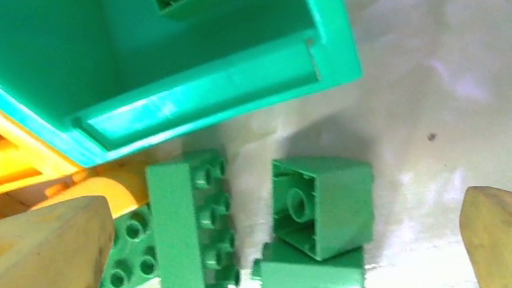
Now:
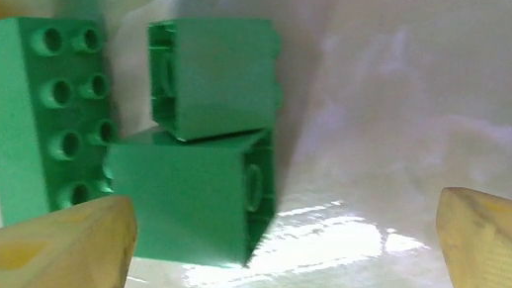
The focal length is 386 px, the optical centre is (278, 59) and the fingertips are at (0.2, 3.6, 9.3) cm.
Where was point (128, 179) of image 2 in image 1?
out of view
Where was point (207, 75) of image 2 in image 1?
[333, 212]
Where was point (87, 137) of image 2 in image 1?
[222, 246]
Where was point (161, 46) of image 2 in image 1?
[281, 177]
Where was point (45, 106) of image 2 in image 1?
[203, 227]
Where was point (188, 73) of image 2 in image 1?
[324, 213]
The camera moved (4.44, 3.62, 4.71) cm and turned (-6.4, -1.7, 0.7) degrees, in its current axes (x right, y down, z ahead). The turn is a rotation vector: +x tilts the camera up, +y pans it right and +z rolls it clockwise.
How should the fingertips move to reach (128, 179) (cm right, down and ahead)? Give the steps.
Same point in image 1: out of view, so can't triangulate
Depth ≈ 10.3 cm
Right of the camera = (x - centre x) · depth / focal length = (128 - 278) · 10.3 / 386 = -4.0 cm
Down from the camera = (y - centre y) · depth / focal length = (179 - 59) · 10.3 / 386 = 3.2 cm
From the fingertips = (right, down, depth) - fingertips = (-4.0, 3.2, 10.3) - (0.2, 3.6, 9.3) = (-4.2, -0.4, 1.0) cm
Between the fingers? maybe
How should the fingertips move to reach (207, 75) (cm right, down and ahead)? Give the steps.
Same point in image 1: (333, 212)
Lens distortion: small
With the camera's turn undone = (333, 212) rotated by (6.4, 1.7, -0.7) degrees = (344, 164)
Shift in x = 344 - 207 = 137 px
Pixels from centre = 344 - 278 = 66 px
Depth = (focal length · move right - pixels from centre · move ahead) / shift = (386 · 4.44 - 66 · 4.71) / 137 = (1713.84 - 310.86) / 137 = 1402.98 / 137 = 10.2 cm
Right of the camera = (x - centre x) · depth / focal length = (207 - 278) · 10.2 / 386 = -1.9 cm
Down from the camera = (y - centre y) · depth / focal length = (75 - 59) · 10.2 / 386 = 0.4 cm
From the fingertips = (right, down, depth) - fingertips = (-1.9, 0.4, 10.2) - (0.2, 3.6, 9.3) = (-2.1, -3.2, 0.9) cm
Between the fingers? no
